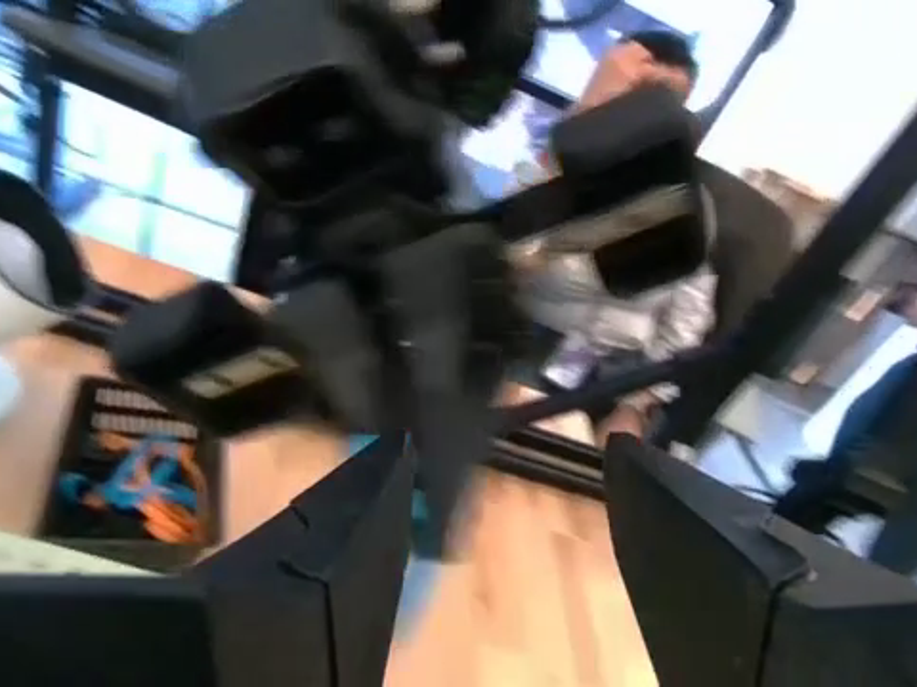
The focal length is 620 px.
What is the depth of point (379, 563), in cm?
7.7
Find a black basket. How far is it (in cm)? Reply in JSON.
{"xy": [111, 409], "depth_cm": 50.0}
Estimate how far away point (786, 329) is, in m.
0.576
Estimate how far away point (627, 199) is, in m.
0.164
